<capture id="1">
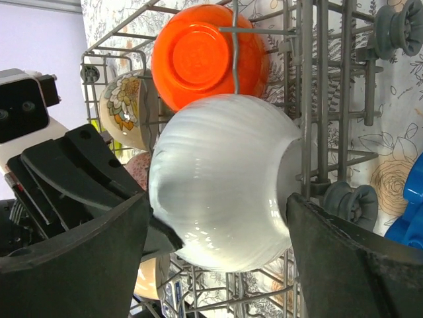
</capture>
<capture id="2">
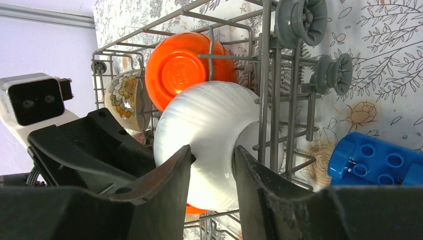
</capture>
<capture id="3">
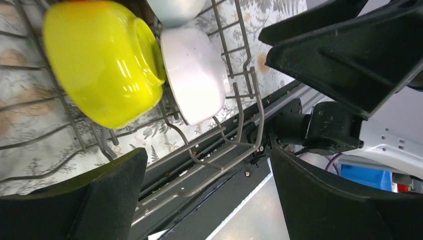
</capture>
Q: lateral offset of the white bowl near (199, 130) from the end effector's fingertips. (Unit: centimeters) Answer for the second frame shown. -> 0.9 centimeters to the left, more or less.
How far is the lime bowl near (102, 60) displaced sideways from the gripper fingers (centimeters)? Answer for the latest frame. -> Estimate: 7.4 centimeters to the left.
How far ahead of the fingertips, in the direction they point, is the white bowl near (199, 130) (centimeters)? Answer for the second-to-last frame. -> It's 1.5 centimeters.
